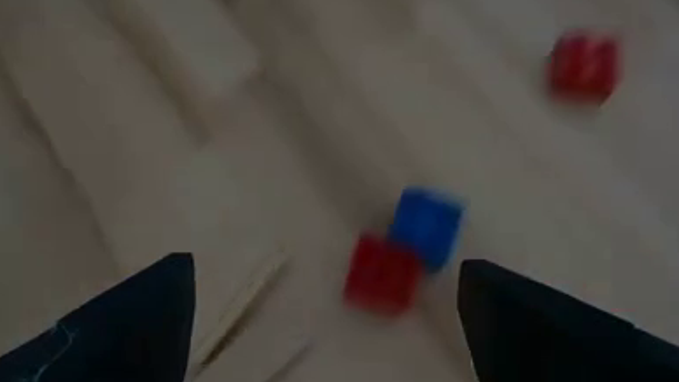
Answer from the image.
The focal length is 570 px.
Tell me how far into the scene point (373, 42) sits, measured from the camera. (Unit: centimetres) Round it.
36 cm
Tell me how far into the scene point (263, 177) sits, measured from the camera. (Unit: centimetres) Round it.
32 cm
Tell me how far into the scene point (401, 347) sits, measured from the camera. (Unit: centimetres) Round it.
29 cm
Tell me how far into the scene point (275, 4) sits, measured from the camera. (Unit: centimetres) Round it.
37 cm
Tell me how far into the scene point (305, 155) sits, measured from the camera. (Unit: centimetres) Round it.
33 cm
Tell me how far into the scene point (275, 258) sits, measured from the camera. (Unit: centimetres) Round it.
29 cm
